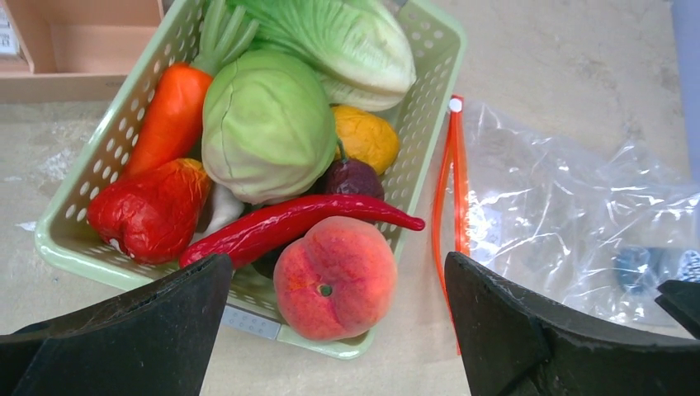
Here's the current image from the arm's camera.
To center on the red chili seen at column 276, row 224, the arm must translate left.
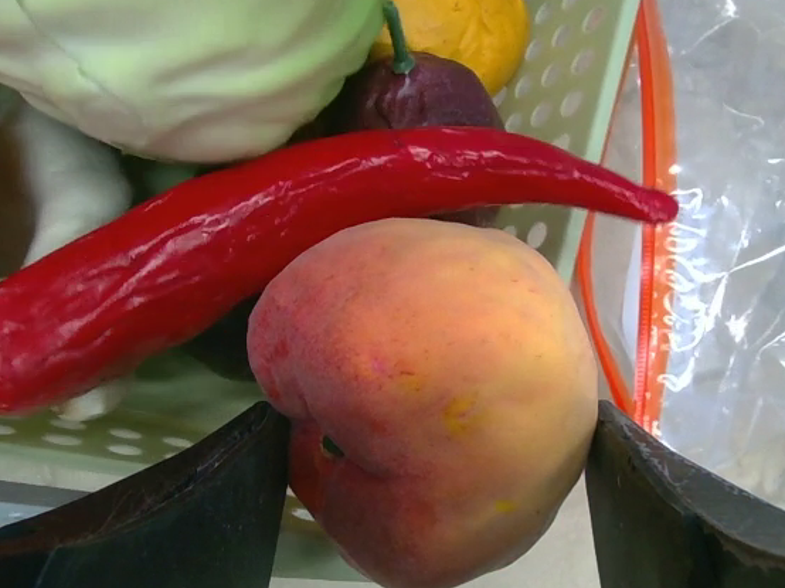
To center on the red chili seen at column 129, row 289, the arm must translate left.
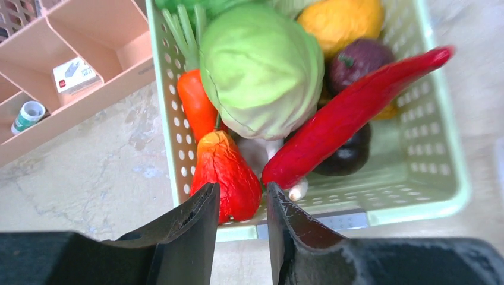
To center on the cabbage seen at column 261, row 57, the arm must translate right.
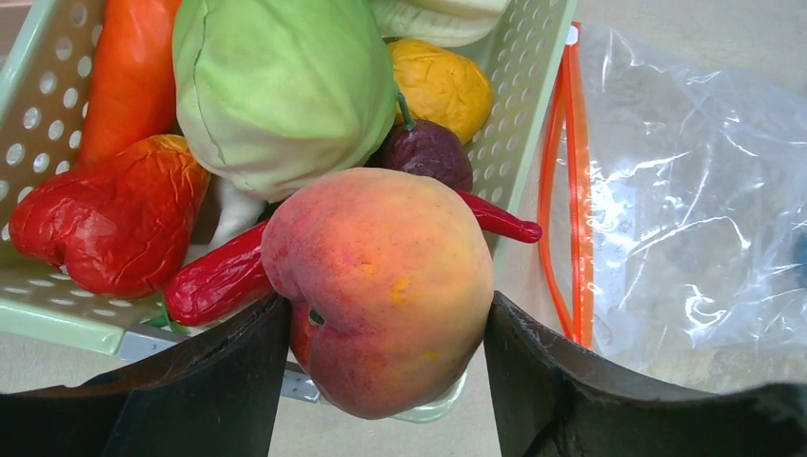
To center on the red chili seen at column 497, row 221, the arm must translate right.
